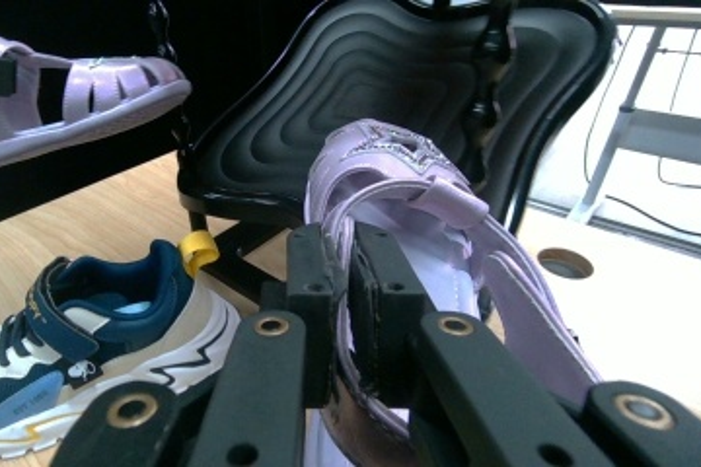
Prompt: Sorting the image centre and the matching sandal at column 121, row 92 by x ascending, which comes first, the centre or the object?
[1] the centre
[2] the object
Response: [2]

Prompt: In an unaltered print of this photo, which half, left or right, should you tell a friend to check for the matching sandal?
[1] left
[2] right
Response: [1]

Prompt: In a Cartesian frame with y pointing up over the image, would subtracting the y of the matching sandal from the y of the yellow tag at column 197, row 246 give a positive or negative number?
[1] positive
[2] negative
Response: [2]

